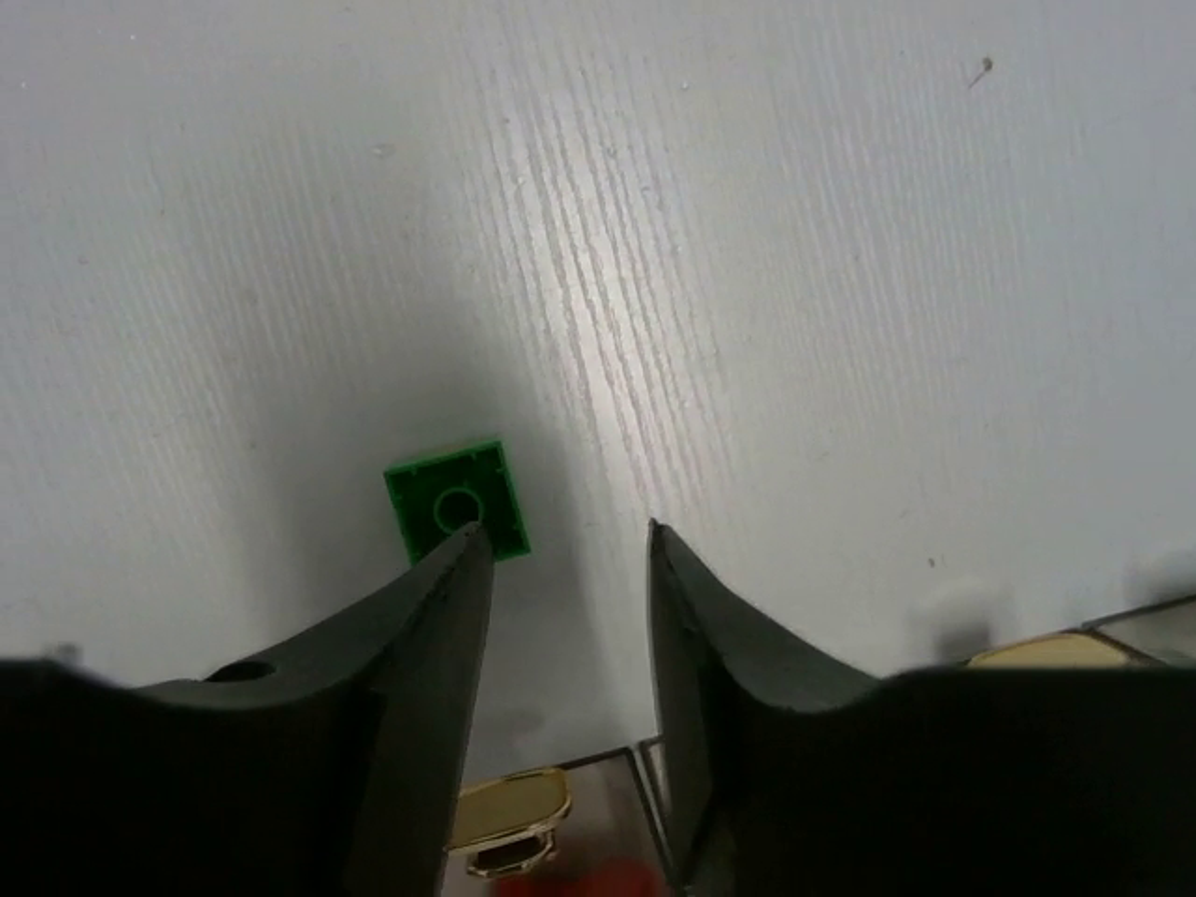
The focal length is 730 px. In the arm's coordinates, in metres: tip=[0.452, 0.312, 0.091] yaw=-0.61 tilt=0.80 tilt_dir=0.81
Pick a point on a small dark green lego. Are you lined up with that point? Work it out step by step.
Small dark green lego: at (441, 494)
Spot straight below the gripper: (541, 492)
Error right in the image ≈ -0.028 m
Error up in the image ≈ 0.003 m
Image right, in the arm's axes = (cos(yaw), sin(yaw)) = (cos(-0.61), sin(-0.61)) = (0.820, -0.573)
Image up, in the arm's axes = (-sin(yaw), cos(yaw)) = (0.573, 0.820)
Move = error right × image right + error up × image up = -0.028 × (0.820, -0.573) + 0.003 × (0.573, 0.820) = (-0.021, 0.019) m
Target = tip + move = (0.452, 0.312) + (-0.021, 0.019) = (0.431, 0.331) m
Distance to move = √((-0.021)² + 0.019²) = 0.028 m
Lined up (within 0.02 m)? 0.028 ≥ 0.02, so no
